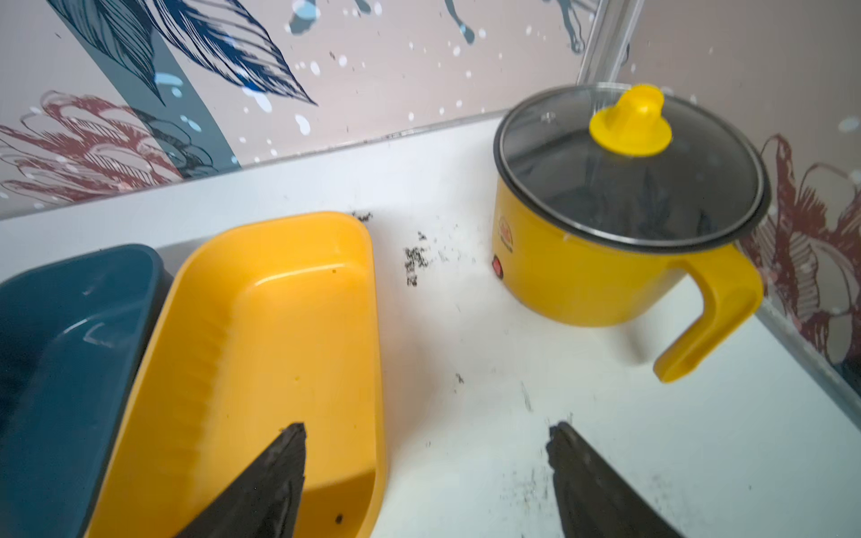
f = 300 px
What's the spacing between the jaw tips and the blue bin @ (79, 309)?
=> 15.5 in from the fingertips.
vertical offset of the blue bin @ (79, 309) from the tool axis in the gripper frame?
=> Shift 3.1 in down.
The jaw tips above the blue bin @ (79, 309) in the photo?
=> No.
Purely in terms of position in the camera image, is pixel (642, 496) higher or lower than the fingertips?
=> Pixel (642, 496) is lower in the camera image.
